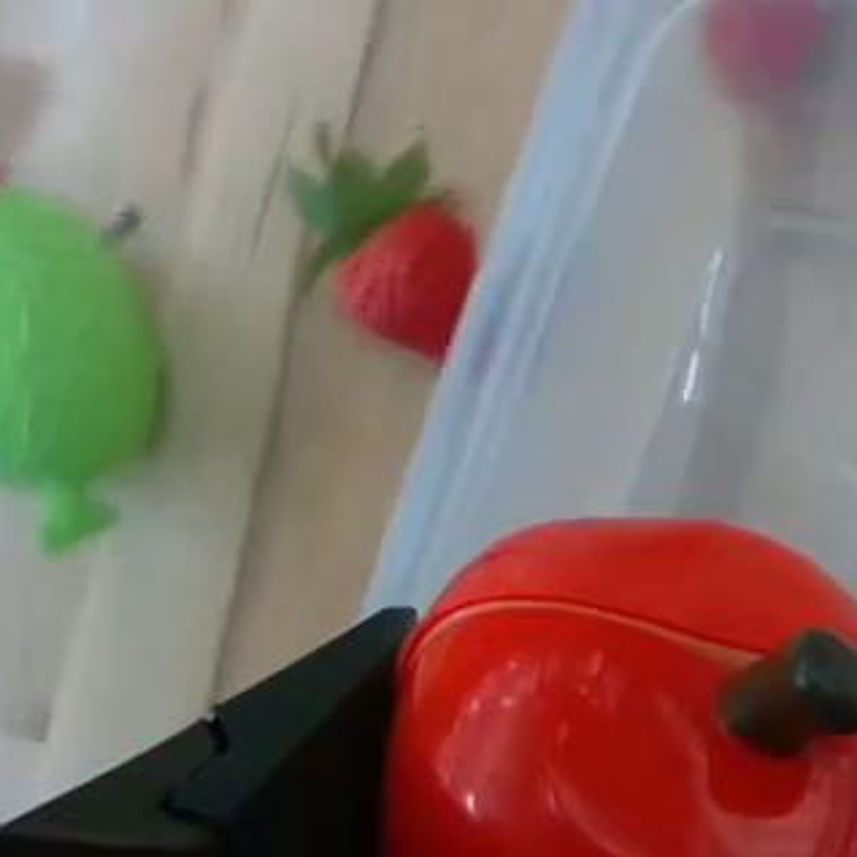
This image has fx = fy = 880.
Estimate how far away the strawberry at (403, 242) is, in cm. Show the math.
True span ≈ 4.1 cm
Edges: (293, 196), (473, 271)
Span in pixels = √((473 - 293)² + (271 - 196)²) = 195 px
Distance = focal length · true span / span in pixels = 880 · 4.1 / 195 = 18.5 cm
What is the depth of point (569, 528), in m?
0.09
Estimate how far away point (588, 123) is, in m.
0.20
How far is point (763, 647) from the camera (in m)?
0.07
